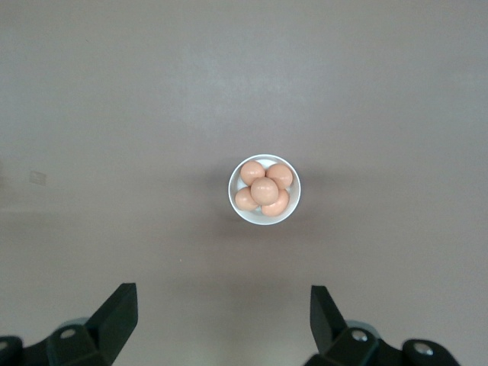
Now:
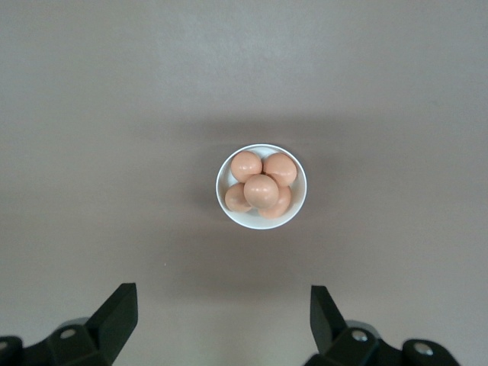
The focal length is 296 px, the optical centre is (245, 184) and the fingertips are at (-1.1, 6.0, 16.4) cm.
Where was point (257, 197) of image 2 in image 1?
[261, 194]
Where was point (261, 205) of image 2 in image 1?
[264, 202]
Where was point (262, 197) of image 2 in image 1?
[265, 194]
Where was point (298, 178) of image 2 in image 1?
[294, 184]
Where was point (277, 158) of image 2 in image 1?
[278, 167]
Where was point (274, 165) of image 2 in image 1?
[275, 172]
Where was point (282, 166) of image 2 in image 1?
[281, 173]
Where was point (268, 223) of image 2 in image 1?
[269, 220]
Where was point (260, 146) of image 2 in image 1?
[264, 156]
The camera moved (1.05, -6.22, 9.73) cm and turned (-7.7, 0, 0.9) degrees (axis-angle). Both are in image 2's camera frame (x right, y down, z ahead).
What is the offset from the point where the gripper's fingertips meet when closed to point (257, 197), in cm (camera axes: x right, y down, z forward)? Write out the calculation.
Match in image 1: (261, 194)
Lens distortion: small
Corrected for the turn = (261, 194) rotated by (7.7, 0, -0.9) degrees = (261, 154)
Shift in y = 154 − 197 = -43 px
Pixels from centre = 154 − 184 = -30 px
Depth = (focal length × move down − pixels from centre × move ahead) ÷ shift = (296 × (-6.22) − (-30) × 9.73) ÷ (-43) = (-1841.12 − (-291.9)) ÷ (-43) = -1549.22 ÷ (-43) = 36.0 cm
Right of the camera = (x − centre x) × depth ÷ focal length = (257 − 245) × 36.0 ÷ 296 = 1.5 cm
Down from the camera = (y − centre y) × depth ÷ focal length = (197 − 184) × 36.0 ÷ 296 = 1.6 cm
From the fingertips = (right, down, depth) − fingertips = (1.5, 1.6, 36.0) − (-1.1, 6.0, 16.4) = (2.6, -4.4, 19.6) cm
Would the fingertips close on that exact spot? no
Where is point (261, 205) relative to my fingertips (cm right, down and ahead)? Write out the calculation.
Match in image 1: (264, 202)
Lens distortion: small
Corrected for the turn = (264, 202) rotated by (7.7, 0, -0.9) degrees = (264, 162)
Shift in y = 162 − 205 = -43 px
Pixels from centre = 162 − 184 = -22 px
Depth = (focal length × move down − pixels from centre × move ahead) ÷ shift = (296 × (-6.22) − (-22) × 9.73) ÷ (-43) = (-1841.12 − (-214.06)) ÷ (-43) = -1627.06 ÷ (-43) = 37.8 cm
Right of the camera = (x − centre x) × depth ÷ focal length = (261 − 245) × 37.8 ÷ 296 = 2.0 cm
Down from the camera = (y − centre y) × depth ÷ focal length = (205 − 184) × 37.8 ÷ 296 = 2.7 cm
From the fingertips = (right, down, depth) − fingertips = (2.0, 2.7, 37.8) − (-1.1, 6.0, 16.4) = (3.1, -3.3, 21.4) cm
Would the fingertips close on that exact spot? no
